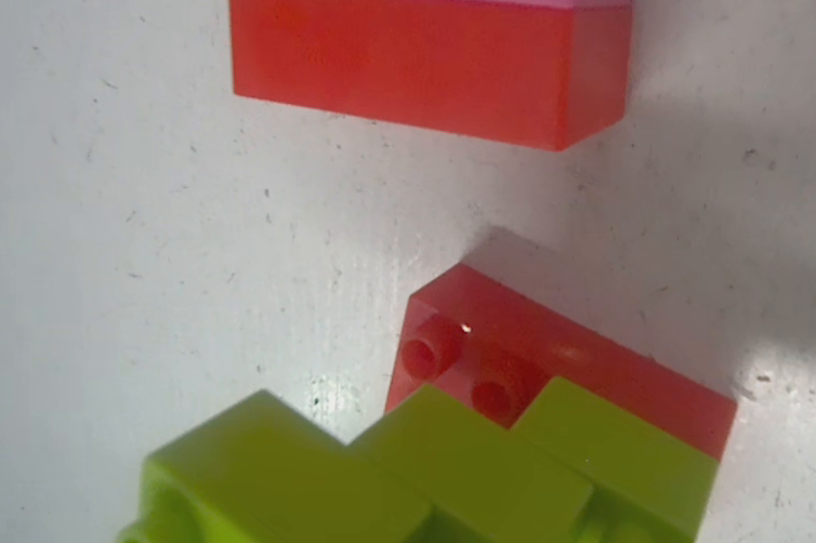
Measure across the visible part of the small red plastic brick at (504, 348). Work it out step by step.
Actual size ≈ 5.3 cm
Endpoints: (402, 333), (684, 376)
Size in the image = √((684 - 402)² + (376 - 333)²) = 285 px
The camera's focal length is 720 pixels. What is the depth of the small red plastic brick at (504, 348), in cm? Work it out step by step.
Depth = focal length · actual size / size in the image = 720 · 5.3 / 285 = 13.4 cm
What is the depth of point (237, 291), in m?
0.178
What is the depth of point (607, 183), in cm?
13.4
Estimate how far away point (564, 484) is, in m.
0.097
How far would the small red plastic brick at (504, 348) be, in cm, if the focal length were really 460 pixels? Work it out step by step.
Depth = focal length · actual size / size in the image = 460 · 5.3 / 285 = 8.6 cm
